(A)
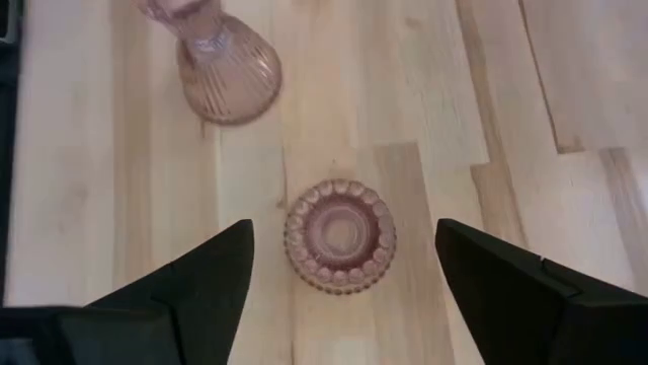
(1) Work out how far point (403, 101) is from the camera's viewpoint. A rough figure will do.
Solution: Approx. 22 centimeters
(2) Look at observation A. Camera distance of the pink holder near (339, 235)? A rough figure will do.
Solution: Approx. 21 centimeters
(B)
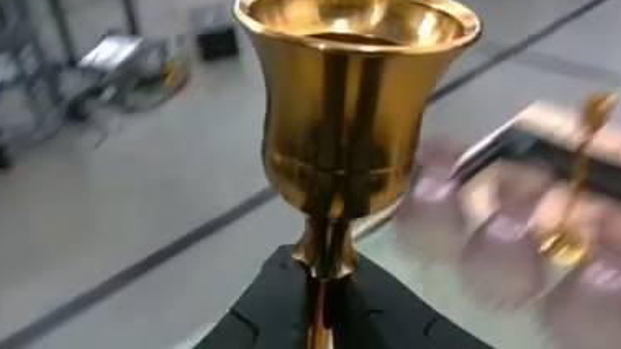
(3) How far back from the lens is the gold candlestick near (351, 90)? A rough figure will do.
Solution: Approx. 8 centimeters
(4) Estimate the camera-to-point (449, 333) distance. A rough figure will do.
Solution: Approx. 7 centimeters
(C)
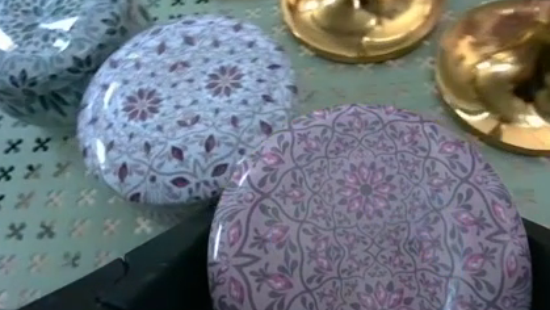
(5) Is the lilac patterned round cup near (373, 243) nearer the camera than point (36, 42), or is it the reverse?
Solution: The lilac patterned round cup near (373, 243)
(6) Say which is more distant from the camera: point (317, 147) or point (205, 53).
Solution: Point (205, 53)
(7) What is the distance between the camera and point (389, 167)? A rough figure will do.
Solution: Approx. 8 centimeters
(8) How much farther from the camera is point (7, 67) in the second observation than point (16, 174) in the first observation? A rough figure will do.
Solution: 244 centimeters
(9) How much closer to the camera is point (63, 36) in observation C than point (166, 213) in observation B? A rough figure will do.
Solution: 195 centimeters
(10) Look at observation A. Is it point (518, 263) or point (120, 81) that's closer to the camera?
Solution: Point (518, 263)
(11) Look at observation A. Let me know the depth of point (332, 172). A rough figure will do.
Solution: Approx. 21 centimeters
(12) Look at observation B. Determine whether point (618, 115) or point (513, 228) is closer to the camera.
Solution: Point (513, 228)
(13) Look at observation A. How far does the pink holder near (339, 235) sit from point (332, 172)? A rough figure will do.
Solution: Approx. 4 centimeters
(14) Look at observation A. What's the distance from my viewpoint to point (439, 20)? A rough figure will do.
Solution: Approx. 23 centimeters
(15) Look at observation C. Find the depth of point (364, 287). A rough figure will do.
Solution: Approx. 7 centimeters
